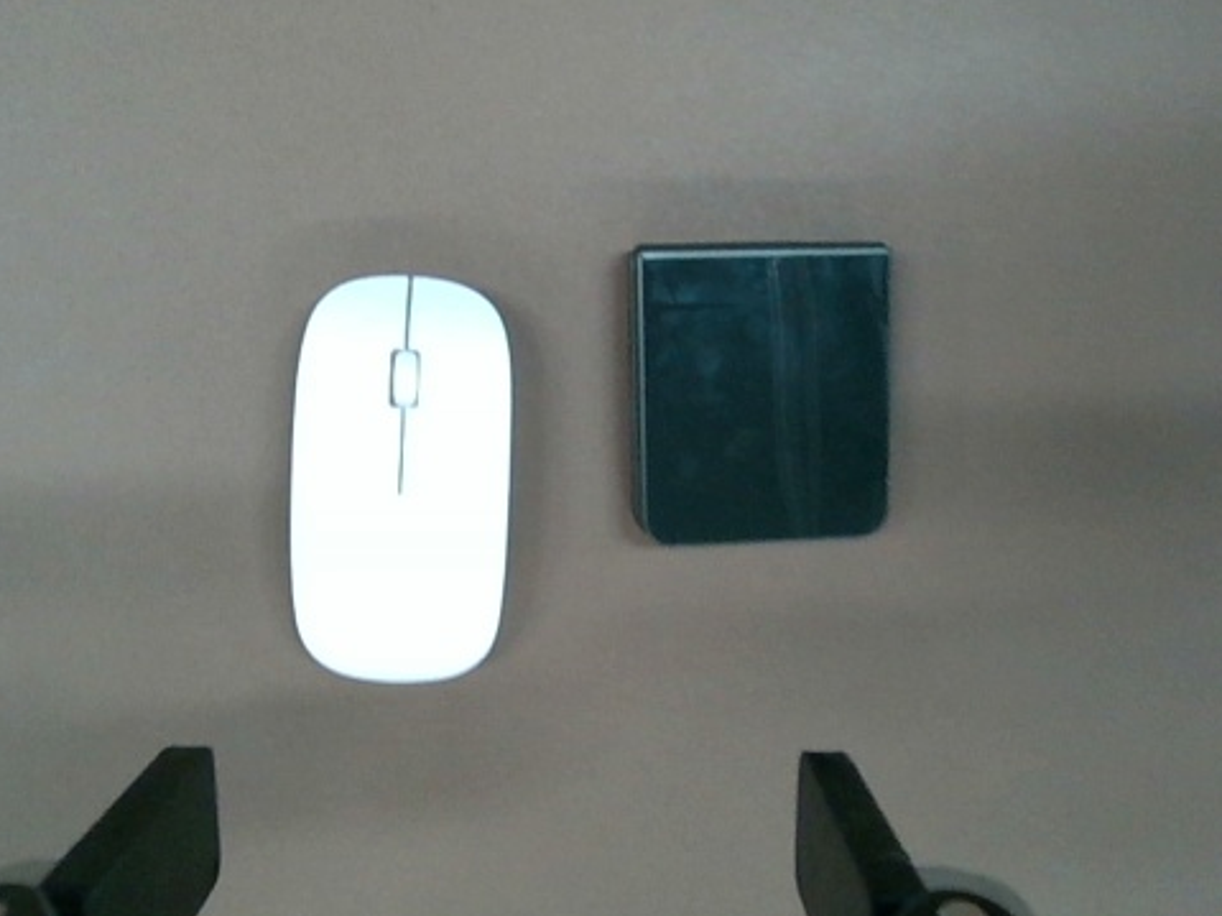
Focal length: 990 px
[request] Roughly how long would you say the mouse at pixel 399,435 is in meters?
[reply] 0.110
[request] gripper aperture needed for the mouse at pixel 399,435 in meters?
[reply] 0.056
[request] How far from the camera would you say the mouse at pixel 399,435 is in meters?
[reply] 0.256
